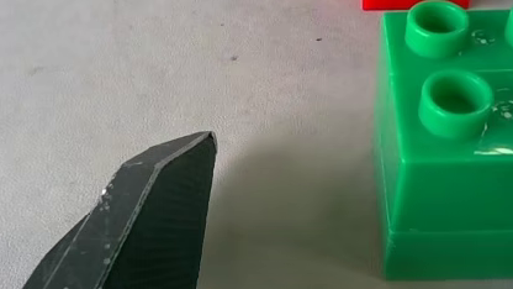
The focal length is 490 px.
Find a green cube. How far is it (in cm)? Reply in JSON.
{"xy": [506, 146], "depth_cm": 6.8}
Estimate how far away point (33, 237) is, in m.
0.097
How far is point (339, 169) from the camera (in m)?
0.106
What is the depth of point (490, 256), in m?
0.085
